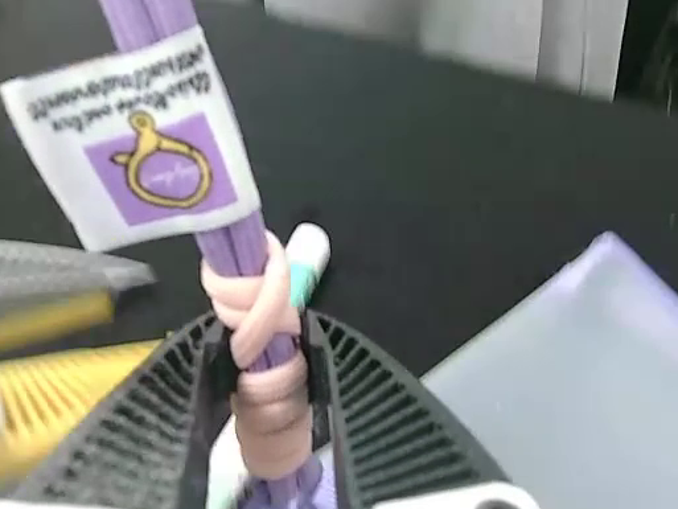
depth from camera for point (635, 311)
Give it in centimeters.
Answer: 28.8 cm from the camera.
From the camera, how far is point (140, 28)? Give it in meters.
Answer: 0.081 m.
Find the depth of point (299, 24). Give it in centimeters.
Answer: The depth is 46.6 cm.
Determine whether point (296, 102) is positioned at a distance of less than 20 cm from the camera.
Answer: No.
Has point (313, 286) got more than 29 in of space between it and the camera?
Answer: No.
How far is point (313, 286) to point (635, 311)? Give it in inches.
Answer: Around 6.0 in, point to point.
